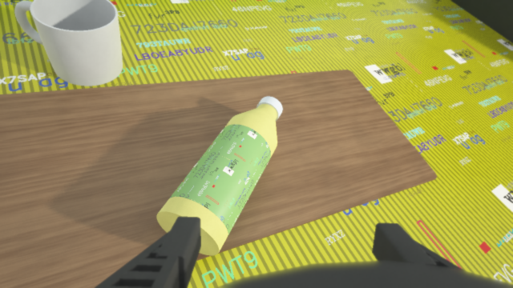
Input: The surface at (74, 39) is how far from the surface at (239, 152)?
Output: ~8 inches
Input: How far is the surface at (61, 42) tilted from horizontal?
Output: ~90 degrees
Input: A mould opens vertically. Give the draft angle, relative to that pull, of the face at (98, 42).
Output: ~0 degrees
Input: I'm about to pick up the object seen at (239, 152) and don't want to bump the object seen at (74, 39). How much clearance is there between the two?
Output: ~6 inches
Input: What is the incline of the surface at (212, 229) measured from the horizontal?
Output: ~36 degrees
